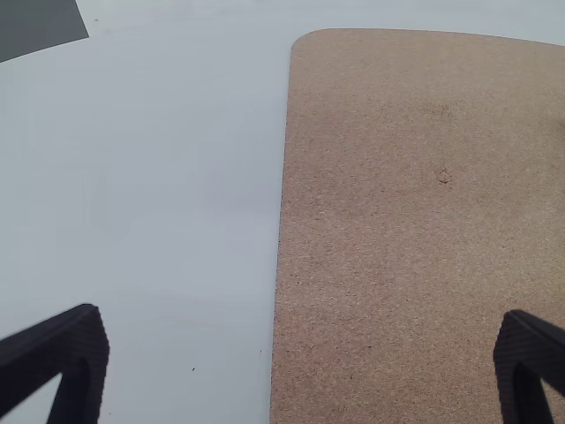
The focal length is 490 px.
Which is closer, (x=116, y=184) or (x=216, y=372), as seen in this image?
(x=216, y=372)

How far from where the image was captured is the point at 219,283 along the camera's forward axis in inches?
12.64

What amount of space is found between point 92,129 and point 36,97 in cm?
11.9

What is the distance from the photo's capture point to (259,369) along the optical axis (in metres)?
0.288

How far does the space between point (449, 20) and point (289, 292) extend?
1.127 ft

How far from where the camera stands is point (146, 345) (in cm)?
29.9

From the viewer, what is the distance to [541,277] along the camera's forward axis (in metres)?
0.304

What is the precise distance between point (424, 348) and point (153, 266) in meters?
0.193

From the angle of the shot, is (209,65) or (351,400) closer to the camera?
(351,400)

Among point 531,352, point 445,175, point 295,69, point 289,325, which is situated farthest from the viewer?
point 295,69

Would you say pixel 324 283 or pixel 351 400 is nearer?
pixel 351 400

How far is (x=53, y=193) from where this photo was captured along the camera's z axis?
14.72 inches

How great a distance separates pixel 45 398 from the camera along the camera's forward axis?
0.278 metres

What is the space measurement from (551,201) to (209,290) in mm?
264

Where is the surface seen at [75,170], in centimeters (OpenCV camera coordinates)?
(-20.2, -4.4, 38.4)

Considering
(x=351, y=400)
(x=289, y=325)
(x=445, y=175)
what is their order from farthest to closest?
(x=445, y=175) → (x=289, y=325) → (x=351, y=400)

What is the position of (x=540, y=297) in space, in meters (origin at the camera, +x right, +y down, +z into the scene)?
(0.163, 0.053, 0.297)

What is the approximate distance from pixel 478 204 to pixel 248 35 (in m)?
0.282

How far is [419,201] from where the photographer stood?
1.124 feet

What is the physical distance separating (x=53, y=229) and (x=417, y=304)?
11.36 inches

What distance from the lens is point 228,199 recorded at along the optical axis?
0.356 metres

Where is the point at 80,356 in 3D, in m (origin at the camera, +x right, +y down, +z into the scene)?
(-0.043, 0.026, 0.081)

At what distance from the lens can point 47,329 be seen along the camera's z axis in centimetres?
7.3
